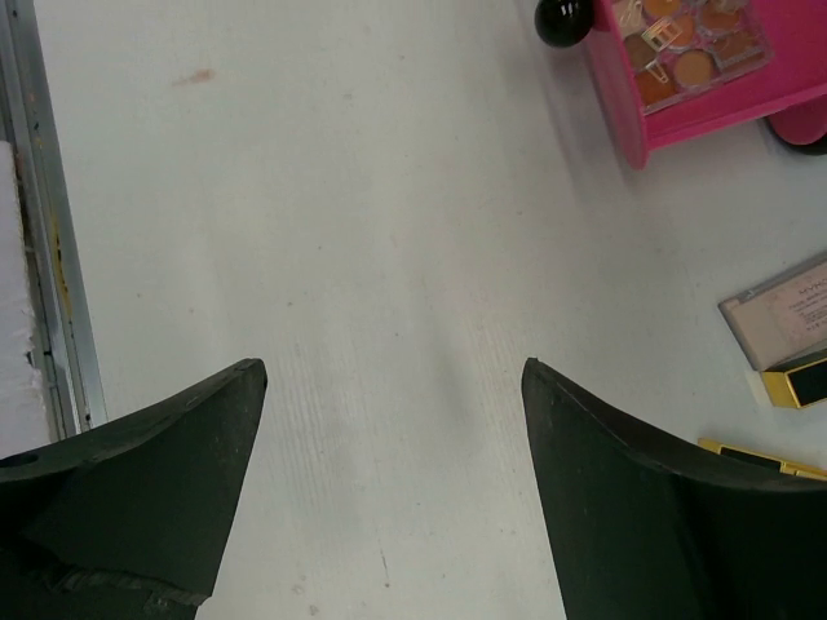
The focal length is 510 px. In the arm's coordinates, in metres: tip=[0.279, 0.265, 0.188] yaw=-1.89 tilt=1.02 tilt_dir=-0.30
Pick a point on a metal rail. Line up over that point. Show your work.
Metal rail: pixel (45, 231)
Going straight down, the gripper lands at: (412, 381)
Gap right in the image ≈ -0.253 m
Gap up in the image ≈ 0.101 m
Image right, in the arm's axes = (cos(yaw), sin(yaw)) = (cos(-1.89), sin(-1.89)) = (-0.314, -0.949)
Image up, in the arm's axes = (-sin(yaw), cos(yaw)) = (0.949, -0.314)
Move = gap right * image right + gap up * image up = -0.253 * (-0.314, -0.949) + 0.101 * (0.949, -0.314) = (0.175, 0.208) m
New position = tip + move = (0.279, 0.265) + (0.175, 0.208) = (0.454, 0.473) m
Length of the move = sqrt(0.175^2 + 0.208^2) = 0.272 m
Lined up to begin with (within 0.02 m)? 0.272 >= 0.02, so no
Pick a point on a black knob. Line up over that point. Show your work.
Black knob: pixel (565, 20)
Going straight down, the gripper lands at: (412, 381)
Gap right in the image ≈ 0.080 m
Gap up in the image ≈ 0.180 m
Image right, in the arm's axes = (cos(yaw), sin(yaw)) = (cos(-1.89), sin(-1.89)) = (-0.314, -0.949)
Image up, in the arm's axes = (-sin(yaw), cos(yaw)) = (0.949, -0.314)
Move = gap right * image right + gap up * image up = 0.080 * (-0.314, -0.949) + 0.180 * (0.949, -0.314) = (0.146, -0.132) m
New position = tip + move = (0.279, 0.265) + (0.146, -0.132) = (0.425, 0.133) m
Length of the move = sqrt(0.146^2 + (-0.132)^2) = 0.197 m
Lined up to begin with (within 0.02 m)? 0.197 >= 0.02, so no
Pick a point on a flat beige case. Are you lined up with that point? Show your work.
Flat beige case: pixel (781, 310)
Going straight down, the gripper lands at: (412, 381)
Gap right in the image ≈ 0.221 m
Gap up in the image ≈ 0.042 m
Image right, in the arm's axes = (cos(yaw), sin(yaw)) = (cos(-1.89), sin(-1.89)) = (-0.314, -0.949)
Image up, in the arm's axes = (-sin(yaw), cos(yaw)) = (0.949, -0.314)
Move = gap right * image right + gap up * image up = 0.221 * (-0.314, -0.949) + 0.042 * (0.949, -0.314) = (-0.030, -0.223) m
New position = tip + move = (0.279, 0.265) + (-0.030, -0.223) = (0.249, 0.042) m
Length of the move = sqrt((-0.030)^2 + (-0.223)^2) = 0.225 m
Lined up (within 0.02 m)? 0.225 >= 0.02, so no
